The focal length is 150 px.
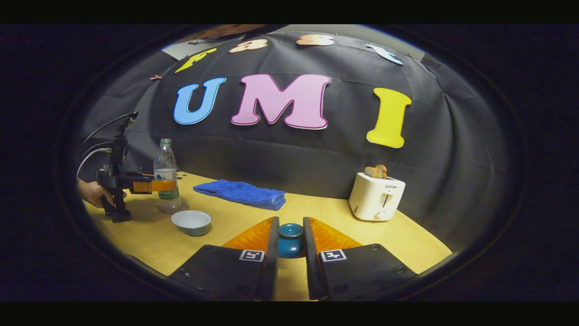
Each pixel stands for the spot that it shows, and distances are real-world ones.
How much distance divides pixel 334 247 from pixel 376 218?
1.172 ft

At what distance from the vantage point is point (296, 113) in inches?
20.56

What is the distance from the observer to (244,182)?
2.082 feet

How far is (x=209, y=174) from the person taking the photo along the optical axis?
0.663 meters

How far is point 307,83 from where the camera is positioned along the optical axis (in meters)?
0.503

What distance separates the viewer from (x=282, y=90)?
0.523 meters

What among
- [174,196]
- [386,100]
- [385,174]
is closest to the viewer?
[174,196]

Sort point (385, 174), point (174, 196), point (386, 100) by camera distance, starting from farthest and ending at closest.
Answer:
point (386, 100) → point (385, 174) → point (174, 196)

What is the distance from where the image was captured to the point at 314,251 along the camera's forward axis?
80 mm

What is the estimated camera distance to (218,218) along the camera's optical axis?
329 millimetres

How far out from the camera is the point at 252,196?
1.641ft

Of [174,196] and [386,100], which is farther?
[386,100]

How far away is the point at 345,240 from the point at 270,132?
0.529 m

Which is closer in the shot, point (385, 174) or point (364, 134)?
point (385, 174)

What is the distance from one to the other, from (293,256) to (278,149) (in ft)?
1.643

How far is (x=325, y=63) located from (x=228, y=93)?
487 millimetres

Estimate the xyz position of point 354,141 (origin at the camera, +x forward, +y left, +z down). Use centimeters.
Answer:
(51.1, -24.5, -11.2)

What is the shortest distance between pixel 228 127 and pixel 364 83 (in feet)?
2.111

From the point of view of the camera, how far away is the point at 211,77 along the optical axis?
0.554 m

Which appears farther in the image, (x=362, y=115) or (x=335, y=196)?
(x=335, y=196)

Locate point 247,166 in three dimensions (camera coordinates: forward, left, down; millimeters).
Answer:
(612, 190, 1)

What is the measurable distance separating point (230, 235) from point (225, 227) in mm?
35

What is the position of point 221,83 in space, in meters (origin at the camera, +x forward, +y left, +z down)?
(0.554, 0.352, -0.475)
